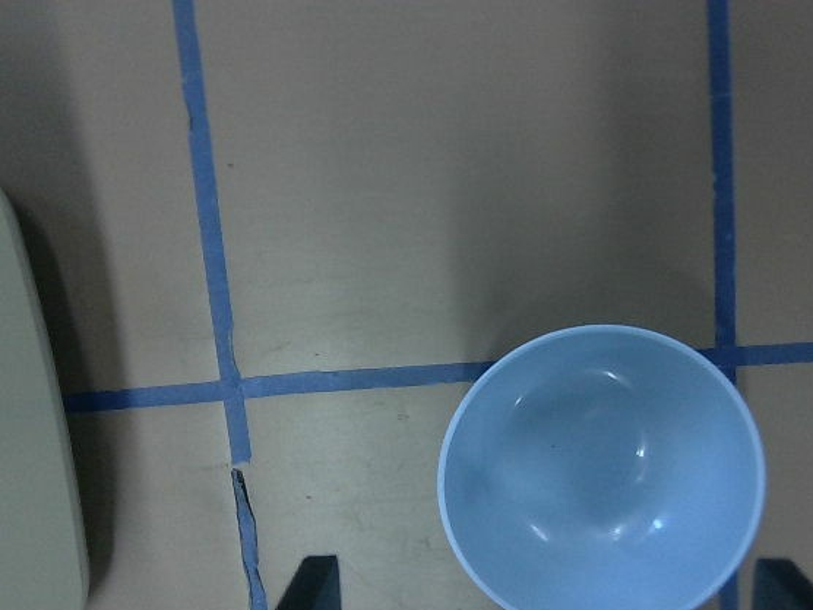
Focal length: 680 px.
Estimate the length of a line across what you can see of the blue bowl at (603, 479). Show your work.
True size ≈ 13.4 cm
Edges: (439, 482), (764, 482)
Apparent size = 764 − 439 = 325 px
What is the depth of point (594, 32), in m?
0.305
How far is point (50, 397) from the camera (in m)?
0.309
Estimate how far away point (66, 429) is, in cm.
31.8
